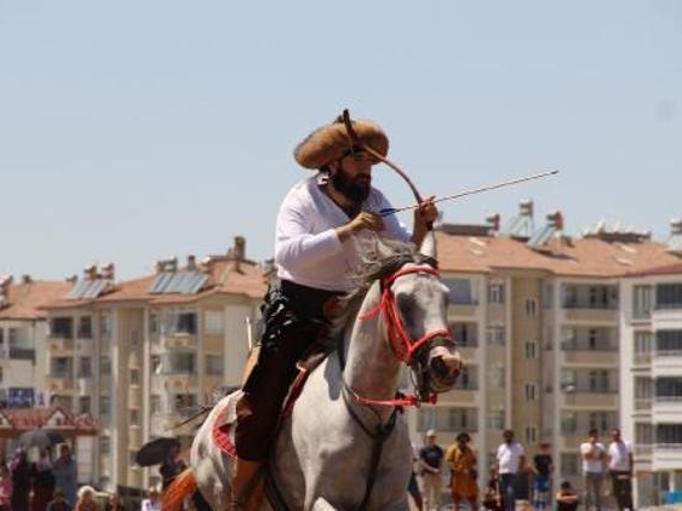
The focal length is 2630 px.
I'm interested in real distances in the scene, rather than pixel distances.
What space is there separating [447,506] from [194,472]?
2249 centimetres

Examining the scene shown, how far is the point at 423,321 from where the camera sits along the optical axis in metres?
15.0

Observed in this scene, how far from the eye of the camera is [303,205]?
645 inches

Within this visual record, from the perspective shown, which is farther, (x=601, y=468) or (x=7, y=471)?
(x=601, y=468)

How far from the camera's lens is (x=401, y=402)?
15.4 m

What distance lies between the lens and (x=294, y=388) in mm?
16419

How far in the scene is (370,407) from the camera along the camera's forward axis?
1557 cm

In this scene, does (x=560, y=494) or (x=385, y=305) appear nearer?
(x=385, y=305)

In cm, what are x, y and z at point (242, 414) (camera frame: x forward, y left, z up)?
(1662, 62, -101)

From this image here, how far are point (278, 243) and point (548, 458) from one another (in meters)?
36.5

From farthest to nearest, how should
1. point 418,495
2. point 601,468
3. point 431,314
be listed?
point 601,468, point 418,495, point 431,314

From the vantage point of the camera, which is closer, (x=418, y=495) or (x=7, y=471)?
(x=418, y=495)

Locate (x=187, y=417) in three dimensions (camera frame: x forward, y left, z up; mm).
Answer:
(18612, 1087, -1143)

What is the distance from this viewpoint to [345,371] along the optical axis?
15.8 metres

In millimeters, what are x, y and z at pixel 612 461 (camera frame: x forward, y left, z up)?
(49827, -5123, -3900)

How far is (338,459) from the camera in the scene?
51.2 ft

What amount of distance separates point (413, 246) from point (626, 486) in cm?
3471

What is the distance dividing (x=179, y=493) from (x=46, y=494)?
2040 centimetres

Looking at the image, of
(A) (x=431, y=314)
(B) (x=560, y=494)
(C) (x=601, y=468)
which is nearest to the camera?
(A) (x=431, y=314)

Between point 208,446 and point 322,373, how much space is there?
6.72ft

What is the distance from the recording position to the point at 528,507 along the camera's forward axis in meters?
35.2

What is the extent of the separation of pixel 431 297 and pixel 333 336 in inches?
53.3

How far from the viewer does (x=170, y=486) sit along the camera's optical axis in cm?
1898
